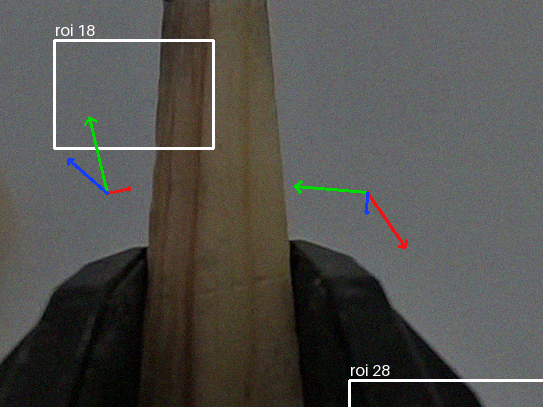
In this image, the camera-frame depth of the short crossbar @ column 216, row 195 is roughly 3.8 inches.
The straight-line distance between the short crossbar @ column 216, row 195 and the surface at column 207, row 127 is 0.7 inches.
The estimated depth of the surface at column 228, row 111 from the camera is 4.2 inches.
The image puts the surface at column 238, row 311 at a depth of 3.4 inches.
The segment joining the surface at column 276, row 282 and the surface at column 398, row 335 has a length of 1.1 inches.
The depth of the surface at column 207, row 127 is 4.1 inches.
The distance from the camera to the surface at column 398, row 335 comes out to 2.6 inches.
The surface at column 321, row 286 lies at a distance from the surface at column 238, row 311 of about 0.7 inches.
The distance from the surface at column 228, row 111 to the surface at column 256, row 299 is 1.7 inches.
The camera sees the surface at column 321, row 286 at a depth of 3.0 inches.
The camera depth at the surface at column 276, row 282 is 3.5 inches.
